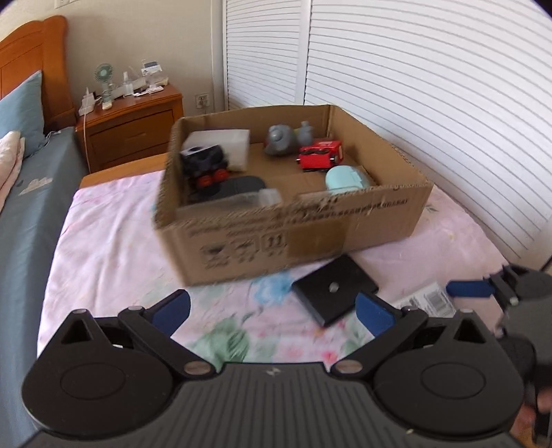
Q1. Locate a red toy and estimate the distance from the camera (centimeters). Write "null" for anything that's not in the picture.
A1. [319, 153], 30.4 cm

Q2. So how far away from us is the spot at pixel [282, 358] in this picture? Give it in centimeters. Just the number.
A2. 17.9

